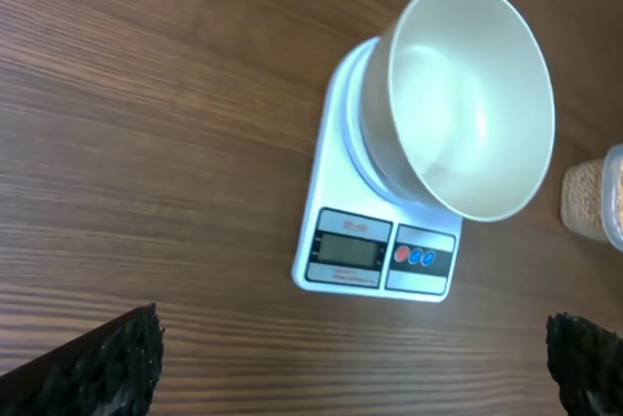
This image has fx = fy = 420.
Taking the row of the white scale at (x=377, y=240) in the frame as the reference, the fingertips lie below it.
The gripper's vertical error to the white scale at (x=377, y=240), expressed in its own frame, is 11.3 centimetres down.
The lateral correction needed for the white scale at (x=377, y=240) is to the right.
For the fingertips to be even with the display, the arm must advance 19.2 centimetres.
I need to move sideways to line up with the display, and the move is 1.7 centimetres left.
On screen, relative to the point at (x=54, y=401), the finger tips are higher.
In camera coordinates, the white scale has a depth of 33.3 centimetres.
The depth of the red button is 34.7 centimetres.
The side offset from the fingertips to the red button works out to 3.2 centimetres right.
